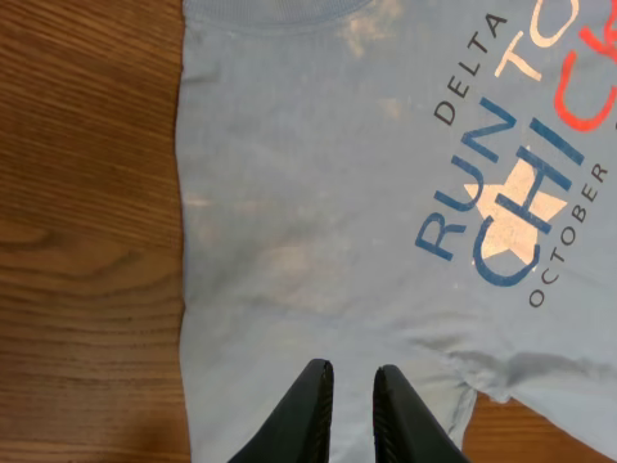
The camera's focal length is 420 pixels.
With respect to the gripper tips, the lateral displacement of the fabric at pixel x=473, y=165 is 7.8 centimeters to the right.
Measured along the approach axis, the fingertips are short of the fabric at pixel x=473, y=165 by 19.8 centimeters.
